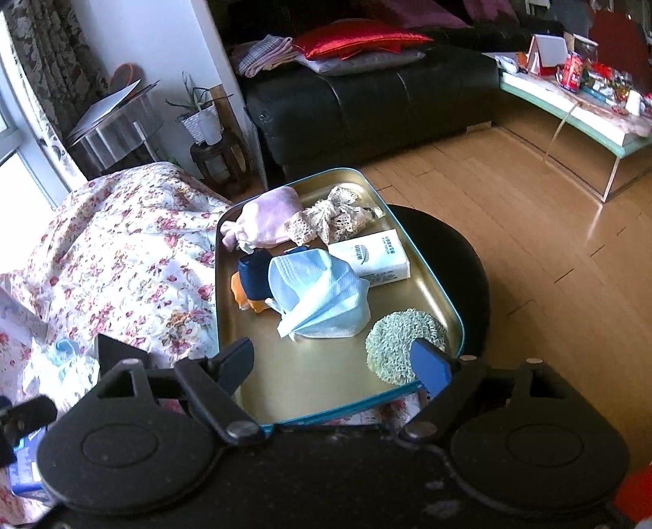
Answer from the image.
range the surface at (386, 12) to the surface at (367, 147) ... 134.4 cm
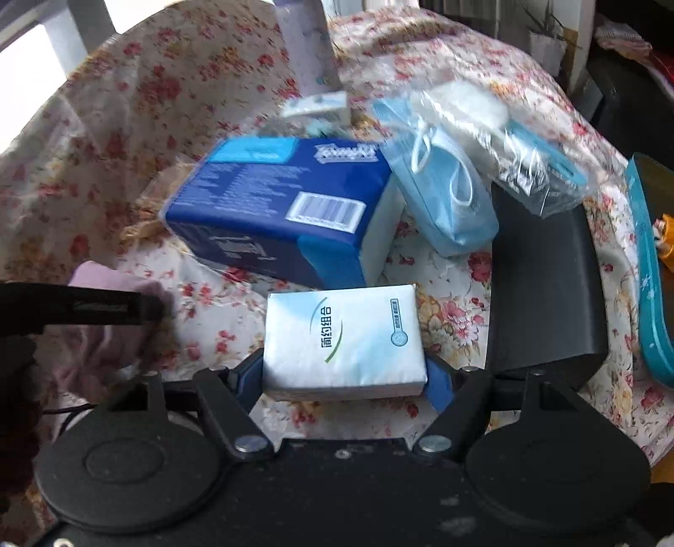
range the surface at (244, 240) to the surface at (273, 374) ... 9.1 cm
